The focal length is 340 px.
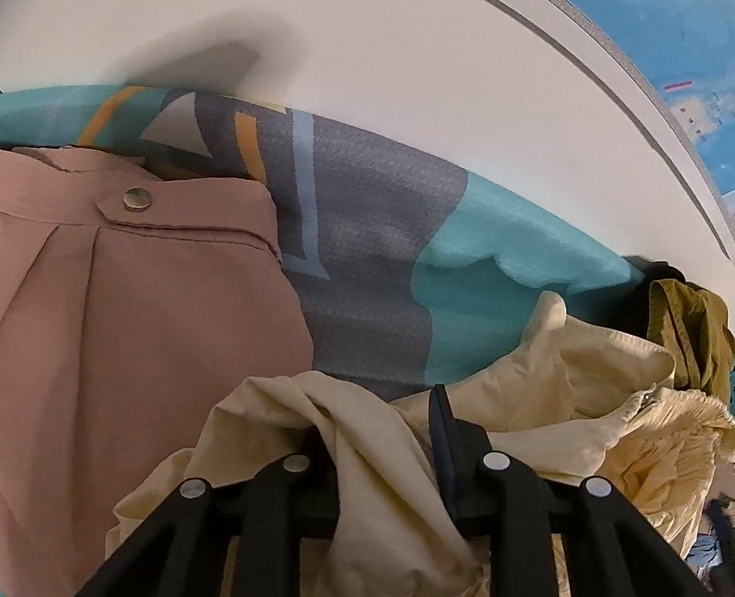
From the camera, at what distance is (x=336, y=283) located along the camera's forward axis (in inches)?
7.58

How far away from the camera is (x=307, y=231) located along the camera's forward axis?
0.637ft

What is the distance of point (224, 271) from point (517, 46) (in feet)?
0.515

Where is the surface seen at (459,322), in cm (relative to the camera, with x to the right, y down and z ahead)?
(5.8, 1.5, 21.0)

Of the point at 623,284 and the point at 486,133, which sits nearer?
the point at 486,133

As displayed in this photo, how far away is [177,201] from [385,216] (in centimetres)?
11.7

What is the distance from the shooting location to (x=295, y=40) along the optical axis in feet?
0.388

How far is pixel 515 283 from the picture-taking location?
0.805ft

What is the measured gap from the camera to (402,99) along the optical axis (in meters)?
0.148

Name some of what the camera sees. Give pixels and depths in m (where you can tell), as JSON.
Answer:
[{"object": "world map", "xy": [724, 70]}, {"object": "cream garment", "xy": [552, 381], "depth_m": 0.181}]

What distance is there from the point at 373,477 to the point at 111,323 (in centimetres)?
11.3

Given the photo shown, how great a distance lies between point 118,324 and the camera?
0.358 ft

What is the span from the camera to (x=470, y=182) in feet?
0.607

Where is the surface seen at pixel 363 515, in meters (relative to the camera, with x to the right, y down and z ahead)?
(-0.002, 0.050, 0.068)

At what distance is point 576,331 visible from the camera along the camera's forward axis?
189mm

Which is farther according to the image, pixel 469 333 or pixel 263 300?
pixel 469 333

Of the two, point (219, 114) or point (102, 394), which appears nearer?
point (102, 394)

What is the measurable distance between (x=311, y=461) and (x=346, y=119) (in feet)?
0.513
